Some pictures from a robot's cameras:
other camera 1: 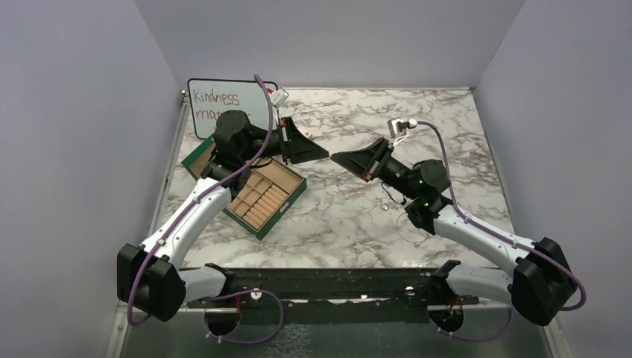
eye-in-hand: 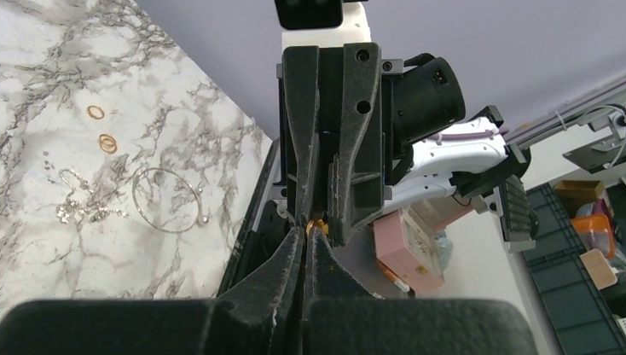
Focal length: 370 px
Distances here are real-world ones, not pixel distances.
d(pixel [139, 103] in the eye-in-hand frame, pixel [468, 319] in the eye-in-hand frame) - 63 centimeters.
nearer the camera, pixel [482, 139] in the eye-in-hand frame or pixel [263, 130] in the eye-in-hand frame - Pixel [482, 139] in the eye-in-hand frame.
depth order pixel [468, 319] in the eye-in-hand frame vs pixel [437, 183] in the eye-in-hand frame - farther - Pixel [437, 183] in the eye-in-hand frame.
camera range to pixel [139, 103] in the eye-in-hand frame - 58 centimeters.
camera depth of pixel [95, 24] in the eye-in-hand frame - 58 centimeters.
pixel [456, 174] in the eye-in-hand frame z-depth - 52 centimeters.
